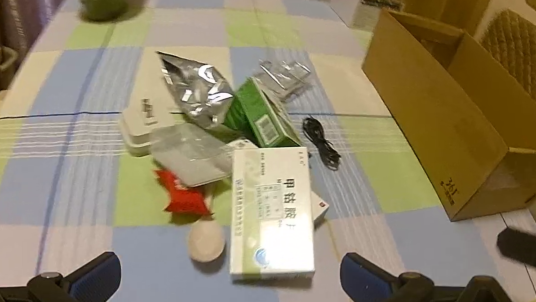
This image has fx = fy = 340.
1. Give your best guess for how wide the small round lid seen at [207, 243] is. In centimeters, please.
3.4 centimeters
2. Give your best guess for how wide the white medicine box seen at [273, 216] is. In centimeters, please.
7.2 centimeters
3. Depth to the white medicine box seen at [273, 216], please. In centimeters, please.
29.0 centimeters
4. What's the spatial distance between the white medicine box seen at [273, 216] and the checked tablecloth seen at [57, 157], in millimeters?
260 millimeters
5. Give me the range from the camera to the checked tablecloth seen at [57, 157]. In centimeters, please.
36.2 centimeters
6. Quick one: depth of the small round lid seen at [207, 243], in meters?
0.293 meters
